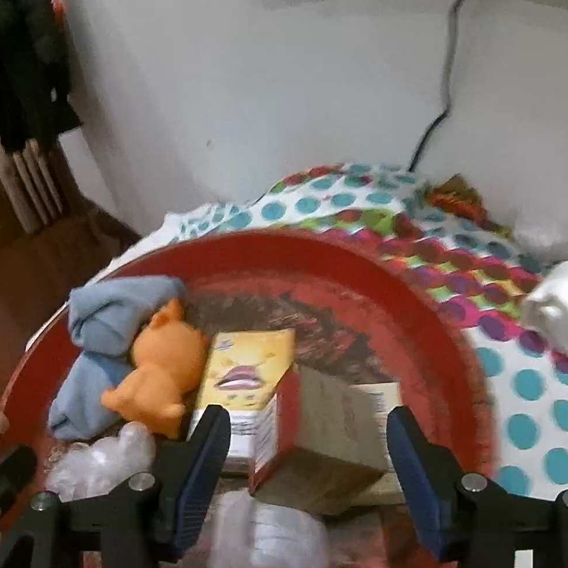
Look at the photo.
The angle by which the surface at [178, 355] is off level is 47°.
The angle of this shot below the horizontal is 40°.
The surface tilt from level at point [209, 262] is 71°.
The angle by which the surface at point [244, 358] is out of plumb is 88°.
